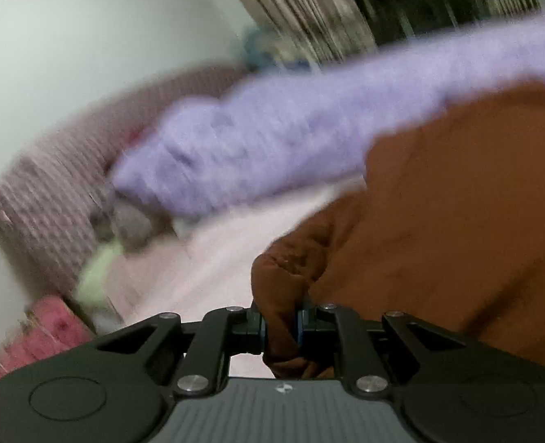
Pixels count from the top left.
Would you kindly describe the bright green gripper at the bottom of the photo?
The gripper at the bottom is actually black, not bright green.

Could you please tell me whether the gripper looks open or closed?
It looks closed or nearly closed, with its two sides close together.

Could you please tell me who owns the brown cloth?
Sorry, the photo can't show that.

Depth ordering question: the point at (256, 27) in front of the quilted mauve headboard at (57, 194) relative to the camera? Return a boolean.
false

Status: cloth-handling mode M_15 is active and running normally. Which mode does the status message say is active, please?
Mode M_15.

